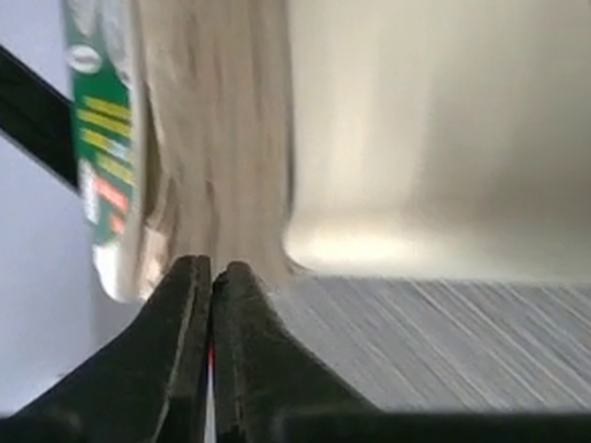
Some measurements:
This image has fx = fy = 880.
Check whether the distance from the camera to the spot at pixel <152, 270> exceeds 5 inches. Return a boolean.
true
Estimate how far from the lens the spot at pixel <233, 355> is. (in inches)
3.9 inches
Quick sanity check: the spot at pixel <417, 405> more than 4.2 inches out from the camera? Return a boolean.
true
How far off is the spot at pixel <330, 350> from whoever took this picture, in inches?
10.7 inches
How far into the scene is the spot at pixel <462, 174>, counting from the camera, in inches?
6.1 inches
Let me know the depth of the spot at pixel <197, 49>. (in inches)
8.1 inches
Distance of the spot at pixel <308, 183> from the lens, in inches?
8.1 inches
